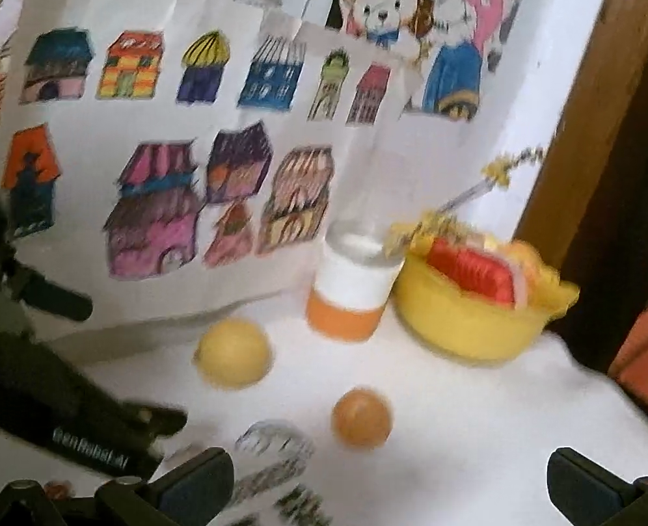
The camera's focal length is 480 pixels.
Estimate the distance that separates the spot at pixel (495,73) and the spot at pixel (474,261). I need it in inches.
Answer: 9.6 in
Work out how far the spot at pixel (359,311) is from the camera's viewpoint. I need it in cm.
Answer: 47.4 cm
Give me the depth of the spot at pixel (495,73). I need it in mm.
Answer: 538 mm
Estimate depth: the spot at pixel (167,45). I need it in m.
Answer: 0.298 m
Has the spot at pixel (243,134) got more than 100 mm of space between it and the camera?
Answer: yep
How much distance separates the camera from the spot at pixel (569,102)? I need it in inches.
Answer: 21.2 in
